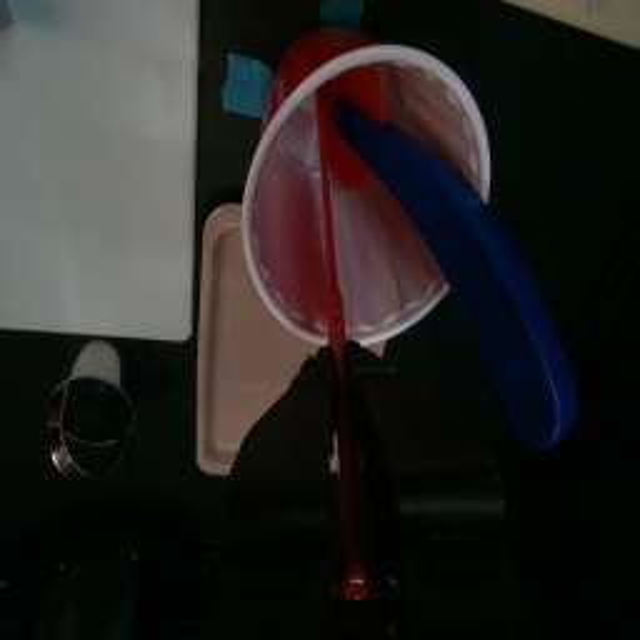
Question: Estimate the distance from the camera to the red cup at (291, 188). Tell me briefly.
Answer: Somewhere near 20.9 centimetres.

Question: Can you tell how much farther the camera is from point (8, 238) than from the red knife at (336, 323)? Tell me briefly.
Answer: Around 11.0 centimetres deeper.

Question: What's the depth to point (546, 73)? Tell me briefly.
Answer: Maybe 25.4 centimetres.

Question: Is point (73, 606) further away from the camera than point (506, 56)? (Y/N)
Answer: Y

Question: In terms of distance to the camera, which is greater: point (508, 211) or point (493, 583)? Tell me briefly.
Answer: Point (508, 211) is the more distant one.

